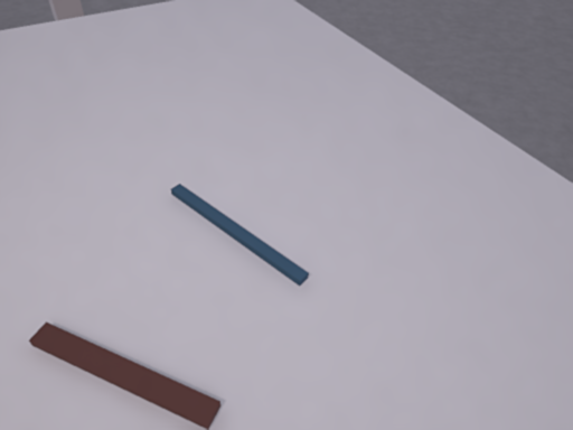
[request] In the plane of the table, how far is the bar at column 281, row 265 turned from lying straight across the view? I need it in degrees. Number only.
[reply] 41
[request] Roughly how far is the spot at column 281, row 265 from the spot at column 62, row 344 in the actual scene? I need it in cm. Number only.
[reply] 13.3
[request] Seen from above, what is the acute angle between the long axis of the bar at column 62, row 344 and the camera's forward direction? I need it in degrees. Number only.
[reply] 68
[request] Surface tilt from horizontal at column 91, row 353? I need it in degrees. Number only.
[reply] 0
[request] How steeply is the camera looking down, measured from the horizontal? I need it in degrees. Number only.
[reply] 45
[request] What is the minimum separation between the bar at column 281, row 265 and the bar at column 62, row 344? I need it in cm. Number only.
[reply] 8.7
